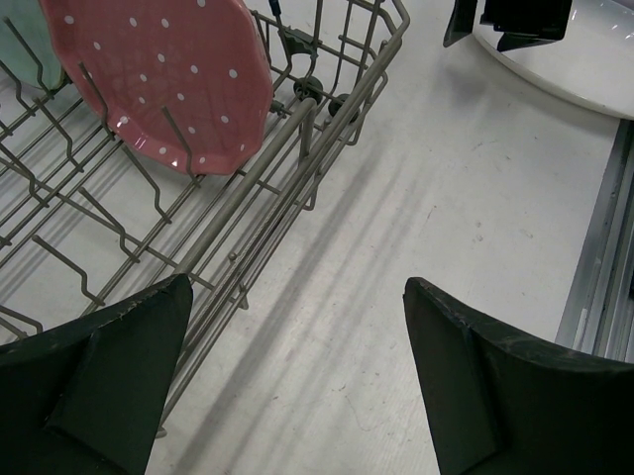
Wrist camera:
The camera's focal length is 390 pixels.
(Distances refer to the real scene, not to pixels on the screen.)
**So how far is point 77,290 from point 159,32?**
9 inches

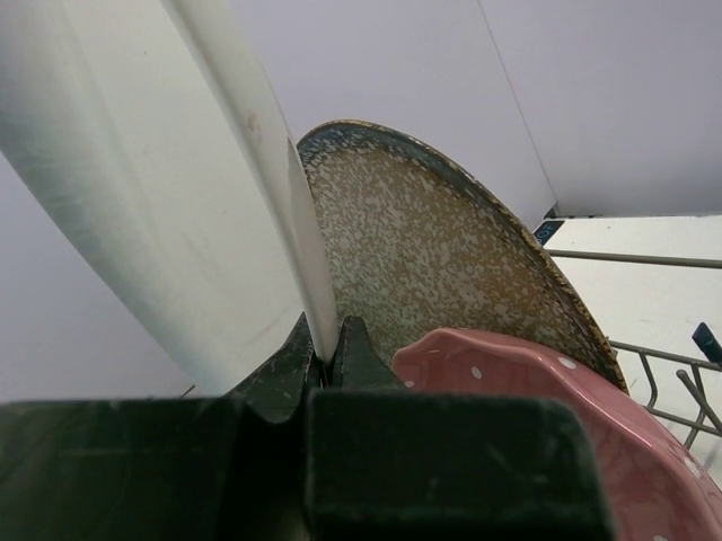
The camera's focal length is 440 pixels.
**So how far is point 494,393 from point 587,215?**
22 inches

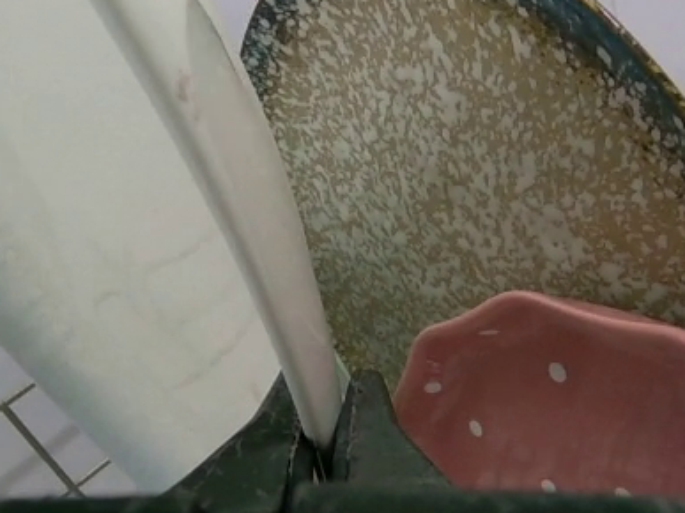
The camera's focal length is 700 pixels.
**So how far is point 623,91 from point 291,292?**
4 inches

